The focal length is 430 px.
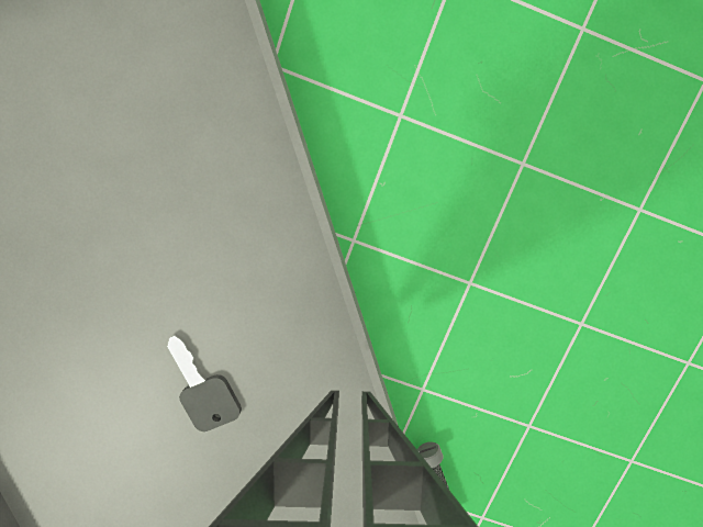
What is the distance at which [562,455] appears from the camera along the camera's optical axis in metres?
0.201

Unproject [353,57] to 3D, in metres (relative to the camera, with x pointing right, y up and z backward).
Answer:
(0.001, 0.079, -0.164)

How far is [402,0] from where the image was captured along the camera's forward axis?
16.0 centimetres

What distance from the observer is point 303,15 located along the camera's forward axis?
16.1 cm

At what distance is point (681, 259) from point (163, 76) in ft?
0.732

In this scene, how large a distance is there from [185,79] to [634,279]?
0.201 m

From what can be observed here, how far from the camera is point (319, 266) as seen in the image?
0.178 meters

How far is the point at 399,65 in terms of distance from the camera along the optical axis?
165mm

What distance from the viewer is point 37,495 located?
0.202 metres

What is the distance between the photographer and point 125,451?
19.7 cm

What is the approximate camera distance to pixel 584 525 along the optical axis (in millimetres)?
209

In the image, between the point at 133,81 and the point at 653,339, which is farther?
the point at 653,339

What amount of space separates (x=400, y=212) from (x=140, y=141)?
0.351 feet

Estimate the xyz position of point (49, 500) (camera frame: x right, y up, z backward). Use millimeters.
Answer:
(-143, -112, -203)

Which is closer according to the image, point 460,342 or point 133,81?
point 133,81

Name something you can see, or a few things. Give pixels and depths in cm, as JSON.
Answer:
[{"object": "tray", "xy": [158, 249], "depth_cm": 17.7}, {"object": "key", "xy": [203, 391], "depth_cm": 18.7}]

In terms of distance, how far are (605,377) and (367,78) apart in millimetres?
166
